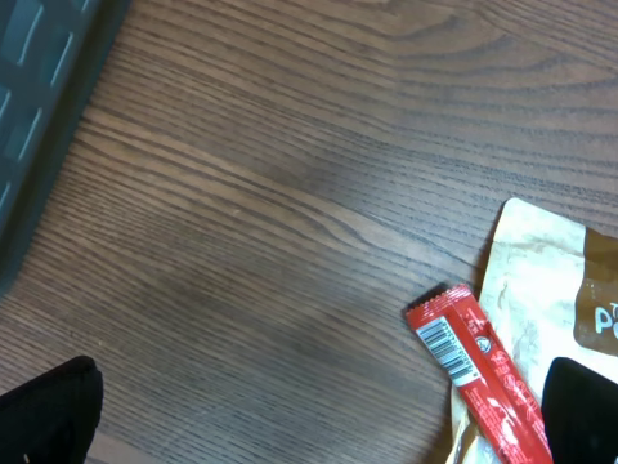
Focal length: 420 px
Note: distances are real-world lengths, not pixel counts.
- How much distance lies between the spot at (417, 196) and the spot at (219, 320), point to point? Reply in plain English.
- The actual distance between the spot at (417, 196) and the spot at (219, 320) is close to 12.4 cm.
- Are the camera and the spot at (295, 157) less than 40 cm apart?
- yes
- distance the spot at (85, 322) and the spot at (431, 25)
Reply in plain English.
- From the spot at (85, 322) to the spot at (431, 25) it is 24.9 cm.
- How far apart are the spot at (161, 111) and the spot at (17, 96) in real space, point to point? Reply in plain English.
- In the real scene, the spot at (161, 111) and the spot at (17, 96) are separated by 7.5 cm, point to point.
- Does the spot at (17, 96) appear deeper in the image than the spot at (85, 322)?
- no
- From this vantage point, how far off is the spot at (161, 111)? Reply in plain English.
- The spot at (161, 111) lies at roughly 23.2 cm from the camera.
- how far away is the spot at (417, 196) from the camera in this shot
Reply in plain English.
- The z-distance from the camera to the spot at (417, 196) is 22.2 cm.
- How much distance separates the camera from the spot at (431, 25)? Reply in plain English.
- The spot at (431, 25) appears at a camera distance of 22.8 cm.
